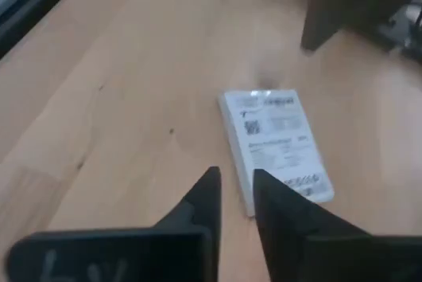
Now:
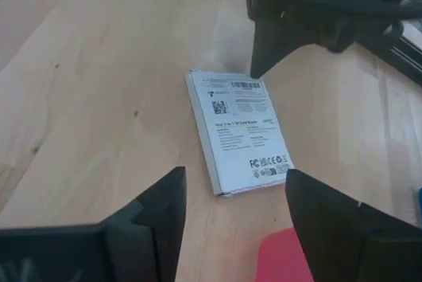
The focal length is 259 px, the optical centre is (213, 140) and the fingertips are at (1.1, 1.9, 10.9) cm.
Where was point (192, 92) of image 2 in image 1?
[225, 114]
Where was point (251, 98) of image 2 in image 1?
[285, 115]
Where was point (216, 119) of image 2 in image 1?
[249, 139]
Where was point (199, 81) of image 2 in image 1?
[232, 102]
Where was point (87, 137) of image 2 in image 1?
[126, 154]
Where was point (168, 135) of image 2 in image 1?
[202, 154]
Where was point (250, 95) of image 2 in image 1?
[284, 112]
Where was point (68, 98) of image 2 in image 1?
[109, 117]
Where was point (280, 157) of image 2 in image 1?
[317, 176]
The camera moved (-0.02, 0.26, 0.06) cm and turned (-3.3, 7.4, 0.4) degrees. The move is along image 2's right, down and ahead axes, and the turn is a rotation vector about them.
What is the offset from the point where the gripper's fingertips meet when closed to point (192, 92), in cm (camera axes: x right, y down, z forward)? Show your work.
In image 1: (225, 114)
Lens distortion: small
Corrected for the turn = (225, 114) rotated by (3.3, -7.4, -0.4) degrees = (191, 99)
Parallax in y = 99 - 92 = 7 px, too small to triangulate
Estimated depth: about 23.4 cm
Right of the camera = (x - centre x) * depth / focal length = (192 - 213) * 23.4 / 259 = -1.9 cm
Down from the camera = (y - centre y) * depth / focal length = (92 - 140) * 23.4 / 259 = -4.3 cm
Offset = (right, down, depth) - fingertips = (-1.9, -4.3, 23.4) - (1.1, 1.9, 10.9) = (-3.0, -6.2, 12.5) cm
Between the fingers? no
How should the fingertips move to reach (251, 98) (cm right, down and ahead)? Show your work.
In image 1: (285, 115)
Lens distortion: small
Corrected for the turn = (285, 115) rotated by (3.3, -7.4, -0.4) degrees = (250, 100)
Parallax in y = 100 - 98 = 2 px, too small to triangulate
Estimated depth: about 25.6 cm
Right of the camera = (x - centre x) * depth / focal length = (251 - 213) * 25.6 / 259 = 3.8 cm
Down from the camera = (y - centre y) * depth / focal length = (98 - 140) * 25.6 / 259 = -4.2 cm
Offset = (right, down, depth) - fingertips = (3.8, -4.2, 25.6) - (1.1, 1.9, 10.9) = (2.7, -6.1, 14.7) cm
Between the fingers? no
